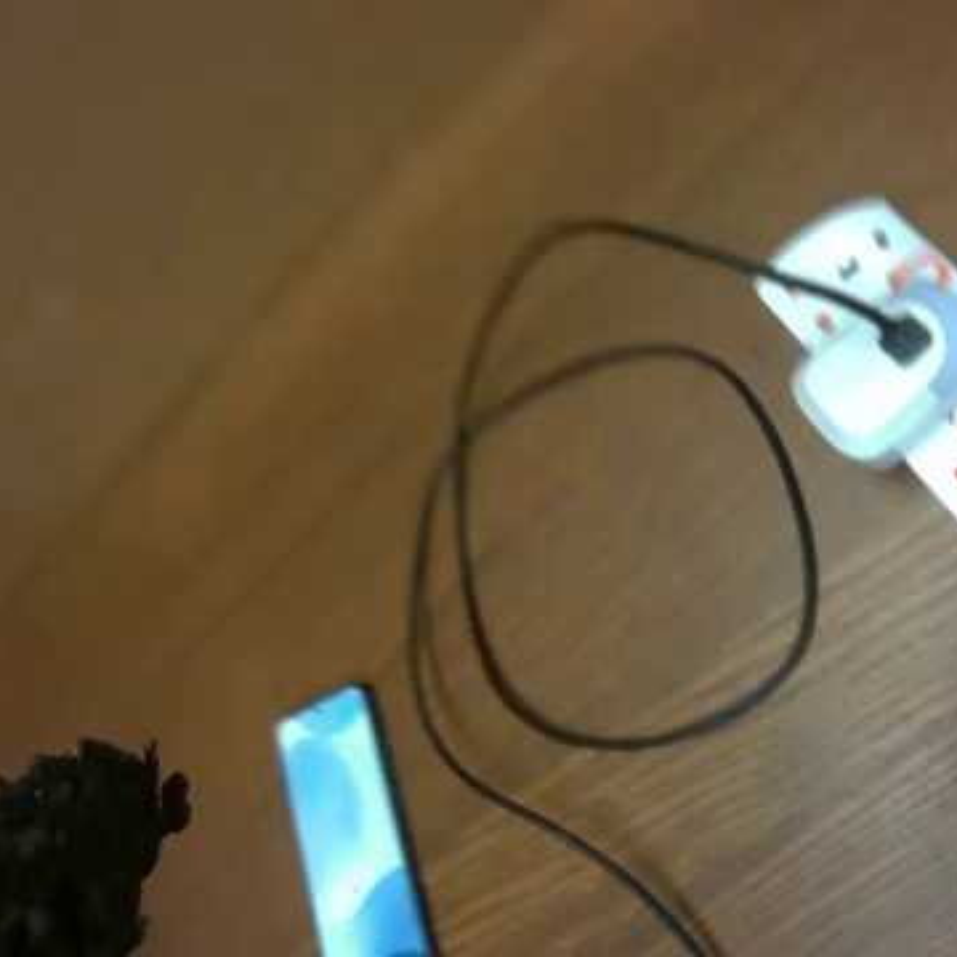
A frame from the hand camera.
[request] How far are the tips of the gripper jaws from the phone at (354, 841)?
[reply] Roughly 42.7 cm.
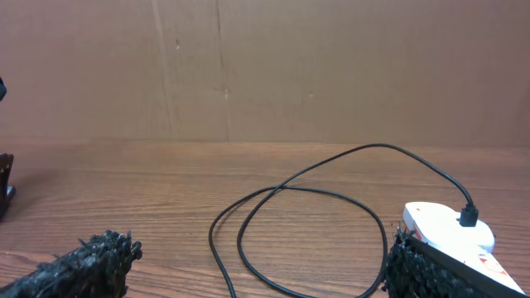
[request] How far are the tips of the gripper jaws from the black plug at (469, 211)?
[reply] Roughly 28.1 cm.
